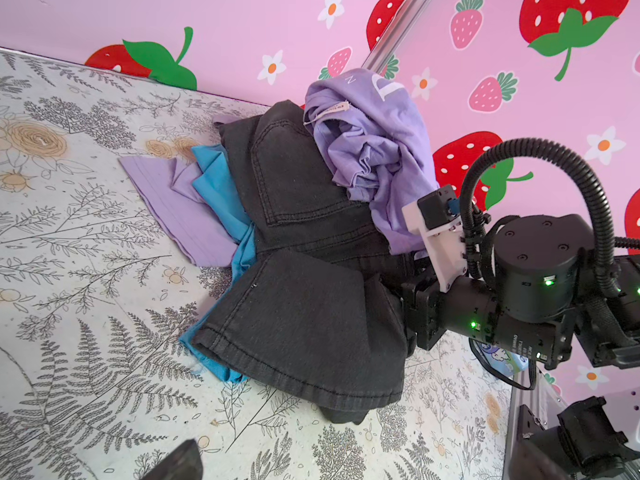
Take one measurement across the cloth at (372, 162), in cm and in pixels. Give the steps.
Physical size ≈ 13.0 cm
Edges: (334, 181), (427, 136)
Apparent size = √((427 - 334)² + (181 - 136)²) = 103 px
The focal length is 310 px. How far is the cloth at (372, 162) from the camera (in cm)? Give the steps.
Depth = focal length · physical size / apparent size = 310 · 13.0 / 103 = 39.1 cm
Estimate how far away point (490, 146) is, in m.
0.691
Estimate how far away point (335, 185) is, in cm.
37.0
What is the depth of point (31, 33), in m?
0.316
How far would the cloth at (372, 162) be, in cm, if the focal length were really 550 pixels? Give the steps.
Depth = focal length · physical size / apparent size = 550 · 13.0 / 103 = 69.4 cm
